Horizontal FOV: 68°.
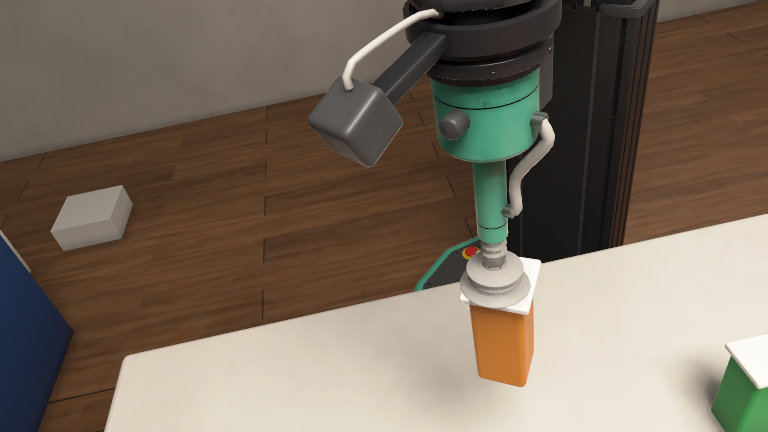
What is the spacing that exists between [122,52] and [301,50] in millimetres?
799

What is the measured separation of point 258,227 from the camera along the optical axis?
2056 millimetres

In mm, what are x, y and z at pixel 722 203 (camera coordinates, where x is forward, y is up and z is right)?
(1784, 39, 1064)

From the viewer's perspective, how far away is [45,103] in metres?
2.645

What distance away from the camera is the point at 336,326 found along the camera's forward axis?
2.252 feet

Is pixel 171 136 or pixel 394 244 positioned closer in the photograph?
pixel 394 244

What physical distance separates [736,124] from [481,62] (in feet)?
7.410

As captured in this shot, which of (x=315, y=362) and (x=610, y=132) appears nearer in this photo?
(x=315, y=362)

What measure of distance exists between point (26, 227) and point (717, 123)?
2.722 meters

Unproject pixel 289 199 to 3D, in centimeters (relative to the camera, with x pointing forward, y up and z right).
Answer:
(216.2, 6.3, -36.0)

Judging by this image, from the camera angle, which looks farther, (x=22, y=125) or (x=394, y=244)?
(x=22, y=125)

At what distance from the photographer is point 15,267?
1563mm

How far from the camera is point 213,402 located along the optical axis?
62.9cm

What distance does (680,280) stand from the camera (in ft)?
2.167

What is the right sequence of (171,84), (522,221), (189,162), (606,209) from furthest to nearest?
(171,84), (189,162), (522,221), (606,209)

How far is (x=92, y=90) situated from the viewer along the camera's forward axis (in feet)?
8.665

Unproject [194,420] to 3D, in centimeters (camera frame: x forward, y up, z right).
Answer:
(61.4, -22.1, -20.5)

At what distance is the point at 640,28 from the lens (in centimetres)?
85.1

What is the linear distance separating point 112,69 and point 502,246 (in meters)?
2.701

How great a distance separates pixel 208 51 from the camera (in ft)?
8.573

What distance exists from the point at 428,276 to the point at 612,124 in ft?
1.955

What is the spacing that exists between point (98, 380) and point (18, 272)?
0.373 meters

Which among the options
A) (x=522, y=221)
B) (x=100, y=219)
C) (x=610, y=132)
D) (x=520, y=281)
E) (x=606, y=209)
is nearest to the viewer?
(x=520, y=281)
